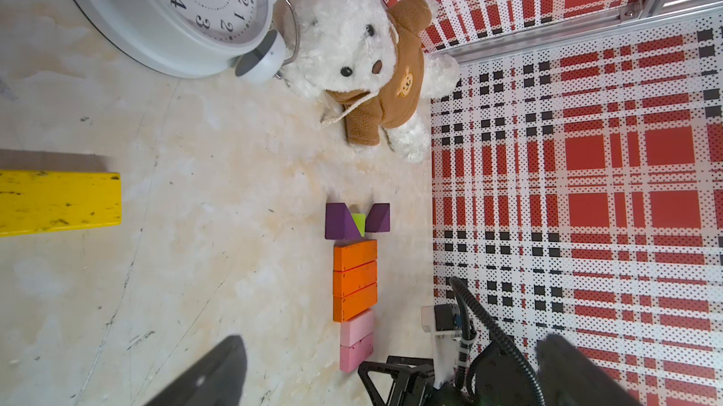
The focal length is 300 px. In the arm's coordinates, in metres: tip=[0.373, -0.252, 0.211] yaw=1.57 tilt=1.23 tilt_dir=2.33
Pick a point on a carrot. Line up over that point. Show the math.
Carrot: at (355, 278)
Where the gripper would land: (95, 310)
Error right in the picture ≈ 0.257 m
Error up in the picture ≈ 0.005 m
Picture right, in the arm's axes = (cos(yaw), sin(yaw)) = (cos(1.57), sin(1.57)) = (0.001, 1.000)
Picture up, in the arm's axes = (-sin(yaw), cos(yaw)) = (-1.000, 0.001)
Move = error right × picture right + error up × picture up = 0.257 × (0.001, 1.000) + 0.005 × (-1.000, 0.001) = (-0.005, 0.257) m
Target = tip + move = (0.373, -0.252) + (-0.005, 0.257) = (0.368, 0.005) m
Distance to move = √((-0.005)² + 0.257²) = 0.257 m
Lined up before the move (within 0.02 m)? 0.257 ≥ 0.02, so no
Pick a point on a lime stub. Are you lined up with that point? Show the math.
Lime stub: at (359, 224)
Where the gripper would land: (95, 310)
Error right in the picture ≈ 0.257 m
Error up in the picture ≈ 0.071 m
Picture right, in the arm's axes = (cos(yaw), sin(yaw)) = (cos(1.57), sin(1.57)) = (0.001, 1.000)
Picture up, in the arm's axes = (-sin(yaw), cos(yaw)) = (-1.000, 0.001)
Move = error right × picture right + error up × picture up = 0.257 × (0.001, 1.000) + 0.071 × (-1.000, 0.001) = (-0.071, 0.257) m
Target = tip + move = (0.373, -0.252) + (-0.071, 0.257) = (0.302, 0.005) m
Distance to move = √((-0.071)² + 0.257²) = 0.267 m
Lined up (within 0.02 m)? 0.267 ≥ 0.02, so no
